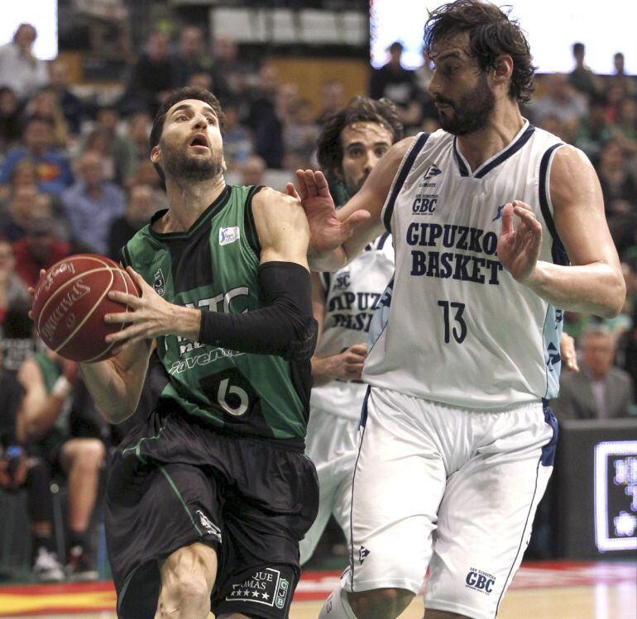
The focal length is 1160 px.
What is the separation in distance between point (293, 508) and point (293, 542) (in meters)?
0.11

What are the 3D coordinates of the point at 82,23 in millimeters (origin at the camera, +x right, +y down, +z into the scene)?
(-2957, -3584, 14516)

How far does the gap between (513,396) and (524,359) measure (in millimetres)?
129

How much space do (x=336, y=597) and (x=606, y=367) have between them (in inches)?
228

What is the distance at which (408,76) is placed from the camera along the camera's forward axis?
47.3ft

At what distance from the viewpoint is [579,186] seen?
3.76 m

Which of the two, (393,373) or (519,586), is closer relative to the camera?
(393,373)

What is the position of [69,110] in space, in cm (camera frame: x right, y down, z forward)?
(-269, -216, 1255)

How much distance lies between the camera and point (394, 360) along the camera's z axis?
4027mm

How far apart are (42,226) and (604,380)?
4643 mm

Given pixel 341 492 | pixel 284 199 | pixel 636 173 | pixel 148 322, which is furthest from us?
pixel 636 173

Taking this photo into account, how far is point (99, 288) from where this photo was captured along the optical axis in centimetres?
339

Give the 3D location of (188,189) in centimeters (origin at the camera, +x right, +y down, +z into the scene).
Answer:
(-45, -41, 400)

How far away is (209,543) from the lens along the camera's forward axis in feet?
11.5

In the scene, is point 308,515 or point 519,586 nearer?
point 308,515

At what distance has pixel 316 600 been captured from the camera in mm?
6922

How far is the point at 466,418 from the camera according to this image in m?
3.93

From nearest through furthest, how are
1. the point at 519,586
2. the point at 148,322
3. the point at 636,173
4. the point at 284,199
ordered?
1. the point at 148,322
2. the point at 284,199
3. the point at 519,586
4. the point at 636,173

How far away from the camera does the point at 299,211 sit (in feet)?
12.9

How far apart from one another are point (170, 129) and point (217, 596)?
1589 millimetres

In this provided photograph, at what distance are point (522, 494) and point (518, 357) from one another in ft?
1.50

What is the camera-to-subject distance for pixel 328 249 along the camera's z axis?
4.19m
